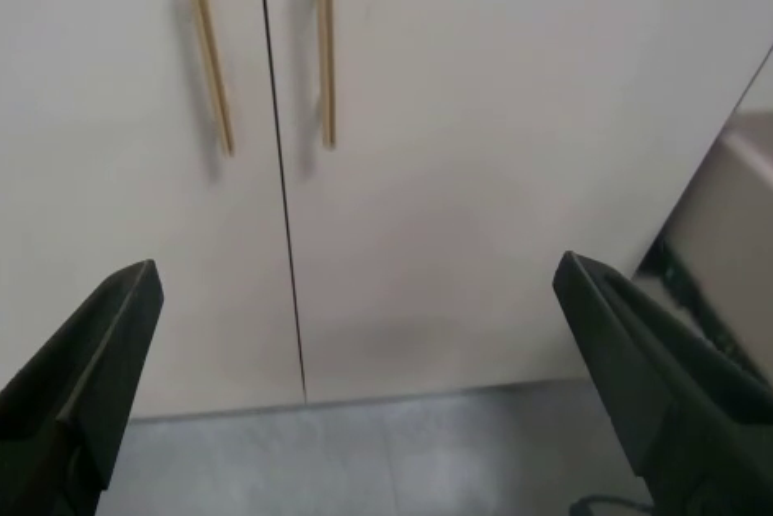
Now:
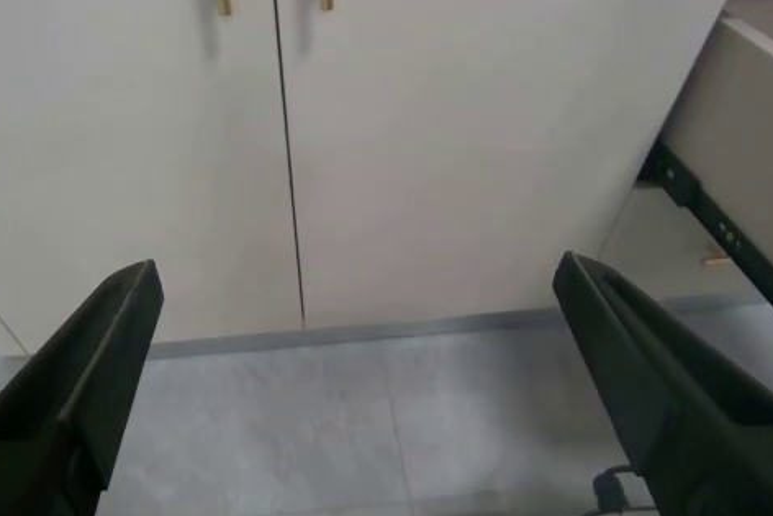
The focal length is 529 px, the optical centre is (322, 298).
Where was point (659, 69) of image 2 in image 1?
[660, 181]
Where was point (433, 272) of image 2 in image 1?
[433, 352]
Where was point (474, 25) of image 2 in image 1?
[476, 148]
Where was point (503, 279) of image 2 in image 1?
[503, 356]
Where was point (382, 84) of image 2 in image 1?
[384, 199]
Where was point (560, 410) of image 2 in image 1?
[559, 478]
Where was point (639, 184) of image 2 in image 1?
[639, 275]
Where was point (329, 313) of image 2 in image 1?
[330, 388]
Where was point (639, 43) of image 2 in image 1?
[641, 160]
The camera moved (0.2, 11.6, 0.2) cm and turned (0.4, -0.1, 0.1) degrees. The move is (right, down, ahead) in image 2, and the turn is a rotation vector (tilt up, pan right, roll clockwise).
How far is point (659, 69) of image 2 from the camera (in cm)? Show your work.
Same point in image 1: (660, 181)
Lens distortion: small
Corrected for the turn = (660, 181) rotated by (-0.4, 0.1, -0.1) degrees = (661, 184)
Shift in y = 184 - 69 = 115 px
Pixels from centre = 184 - 298 = -114 px
Depth = (focal length · move down - pixels from centre · move ahead) / shift = (529 · 11.6 - (-114) · 0.2) / 115 = (6136.4 - (-22.8)) / 115 = 6159.2 / 115 = 53.6 cm
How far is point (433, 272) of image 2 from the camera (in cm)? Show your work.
Same point in image 1: (433, 352)
Lens distortion: small
Corrected for the turn = (433, 352) rotated by (-0.4, 0.1, -0.1) degrees = (434, 356)
Shift in y = 356 - 272 = 84 px
Pixels from centre = 356 - 298 = 58 px
Depth = (focal length · move down - pixels from centre · move ahead) / shift = (529 · 11.6 - 58 · 0.2) / 84 = (6136.4 - 11.6) / 84 = 6124.8 / 84 = 72.9 cm
